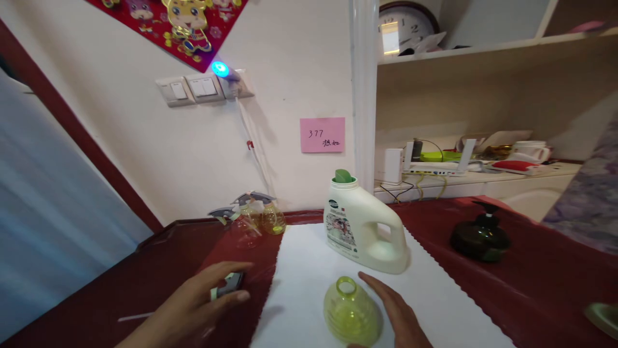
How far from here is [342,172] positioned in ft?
1.077

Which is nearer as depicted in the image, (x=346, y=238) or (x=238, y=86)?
(x=346, y=238)

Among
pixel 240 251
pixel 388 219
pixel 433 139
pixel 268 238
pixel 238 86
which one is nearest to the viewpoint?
pixel 388 219

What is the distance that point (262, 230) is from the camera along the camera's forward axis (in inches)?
20.65

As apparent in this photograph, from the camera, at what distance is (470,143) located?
54.4 centimetres

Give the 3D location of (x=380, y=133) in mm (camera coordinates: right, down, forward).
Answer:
(397, -277, 788)

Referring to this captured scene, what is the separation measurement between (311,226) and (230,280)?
0.263 metres

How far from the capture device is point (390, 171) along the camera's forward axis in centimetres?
57.9

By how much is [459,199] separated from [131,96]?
1.175 meters

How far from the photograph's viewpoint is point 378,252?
0.322 m

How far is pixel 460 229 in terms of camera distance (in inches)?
14.52

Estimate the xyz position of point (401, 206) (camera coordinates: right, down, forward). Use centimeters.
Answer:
(36.3, 16.2, 56.5)

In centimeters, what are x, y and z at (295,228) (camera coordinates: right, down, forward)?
(-2.8, 24.1, 50.8)

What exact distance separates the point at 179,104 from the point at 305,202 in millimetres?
584

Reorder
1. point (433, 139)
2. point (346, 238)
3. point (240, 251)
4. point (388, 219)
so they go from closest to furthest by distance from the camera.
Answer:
point (388, 219)
point (346, 238)
point (240, 251)
point (433, 139)

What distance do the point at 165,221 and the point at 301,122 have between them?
31.64 inches

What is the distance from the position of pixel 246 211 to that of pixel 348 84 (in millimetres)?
605

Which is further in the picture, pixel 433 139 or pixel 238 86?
pixel 433 139

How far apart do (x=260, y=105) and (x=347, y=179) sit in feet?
1.248

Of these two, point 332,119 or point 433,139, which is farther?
point 433,139

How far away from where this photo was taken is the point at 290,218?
0.578 meters

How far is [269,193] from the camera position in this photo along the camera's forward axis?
582 millimetres

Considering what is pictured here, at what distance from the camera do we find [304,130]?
47.5 cm
